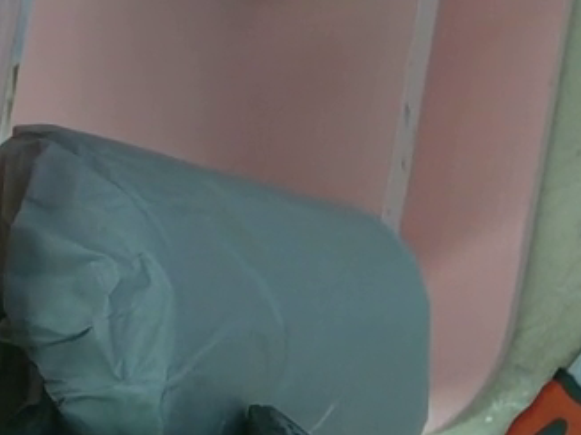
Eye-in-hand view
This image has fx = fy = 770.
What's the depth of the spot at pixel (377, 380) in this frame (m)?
Seen from the camera, the spot at pixel (377, 380) lies at a depth of 0.190 m.
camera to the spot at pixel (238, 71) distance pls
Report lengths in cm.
In camera coordinates, the spot at pixel (238, 71) has a depth of 27.4 cm.
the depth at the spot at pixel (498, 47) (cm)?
In camera coordinates, the spot at pixel (498, 47) has a depth of 40.4 cm.
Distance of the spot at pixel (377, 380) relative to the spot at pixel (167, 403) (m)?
The straight-line distance between the spot at pixel (167, 403) and the spot at pixel (377, 380) is 0.077 m.
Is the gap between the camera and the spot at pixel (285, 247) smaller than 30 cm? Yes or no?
Yes.
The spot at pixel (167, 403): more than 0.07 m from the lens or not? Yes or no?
Yes.
